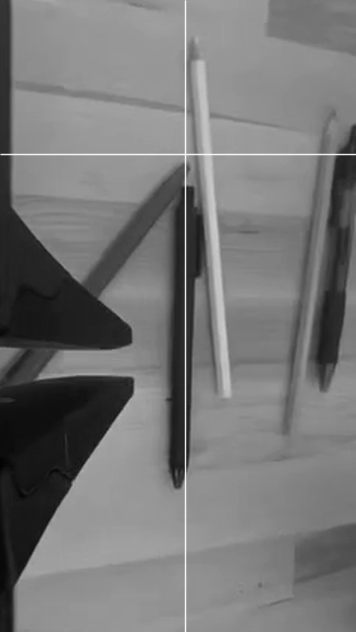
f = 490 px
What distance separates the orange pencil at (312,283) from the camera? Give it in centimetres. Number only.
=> 25.7
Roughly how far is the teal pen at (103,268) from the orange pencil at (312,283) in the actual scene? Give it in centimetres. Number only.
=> 11.0
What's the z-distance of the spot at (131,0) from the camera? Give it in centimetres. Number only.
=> 22.1
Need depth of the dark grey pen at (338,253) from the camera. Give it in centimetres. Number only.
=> 26.1
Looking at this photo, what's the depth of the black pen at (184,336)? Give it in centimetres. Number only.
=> 23.7
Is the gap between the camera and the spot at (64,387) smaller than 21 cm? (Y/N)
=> Y
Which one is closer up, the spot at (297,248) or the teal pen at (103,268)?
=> teal pen at (103,268)
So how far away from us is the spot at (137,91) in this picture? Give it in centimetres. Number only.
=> 22.5
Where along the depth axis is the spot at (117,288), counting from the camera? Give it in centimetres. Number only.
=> 23.1
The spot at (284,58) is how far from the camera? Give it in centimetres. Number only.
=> 24.5
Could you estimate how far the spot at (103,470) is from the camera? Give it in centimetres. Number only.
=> 23.7
